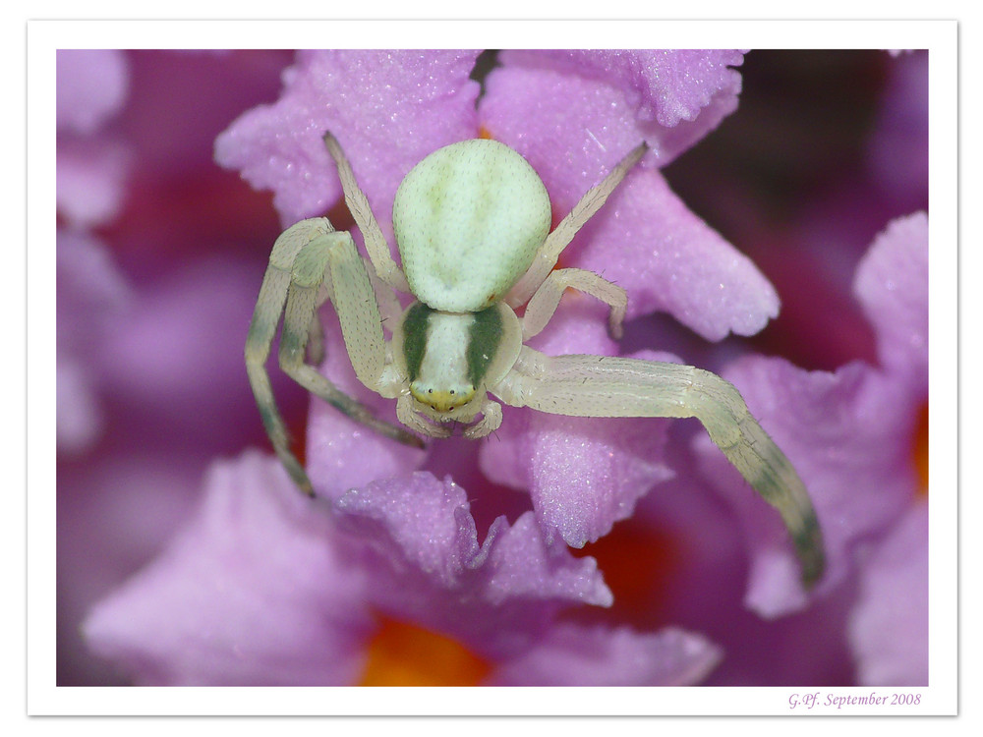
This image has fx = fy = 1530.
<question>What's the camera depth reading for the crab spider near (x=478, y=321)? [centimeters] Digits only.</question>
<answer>3.6</answer>
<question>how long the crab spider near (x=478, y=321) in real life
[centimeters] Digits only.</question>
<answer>1.4</answer>
